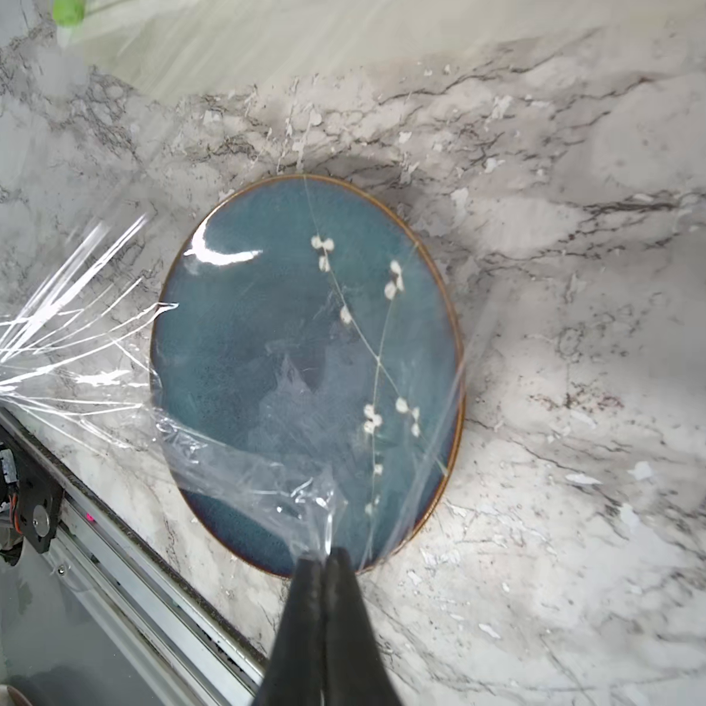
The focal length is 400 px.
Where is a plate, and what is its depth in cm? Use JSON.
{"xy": [303, 283], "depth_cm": 23.0}
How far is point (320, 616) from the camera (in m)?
0.073
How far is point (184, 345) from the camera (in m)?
0.273
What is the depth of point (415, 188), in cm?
21.5
